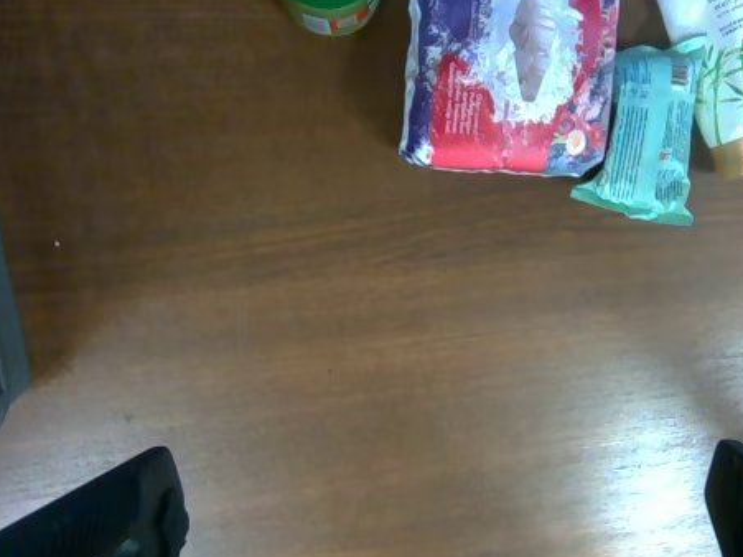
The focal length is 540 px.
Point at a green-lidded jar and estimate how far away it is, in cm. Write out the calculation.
Location: (331, 10)
Opposite edges: (289, 11), (373, 11)
Apparent size = 373 - 289 = 84 px
Physical size ≈ 4.9 cm
Distance = focal length · physical size / apparent size = 540 · 4.9 / 84 = 31.5 cm
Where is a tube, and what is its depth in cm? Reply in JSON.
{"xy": [712, 12], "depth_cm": 34.9}
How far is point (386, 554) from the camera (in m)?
0.424
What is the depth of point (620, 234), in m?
0.405
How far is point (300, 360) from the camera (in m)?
0.389
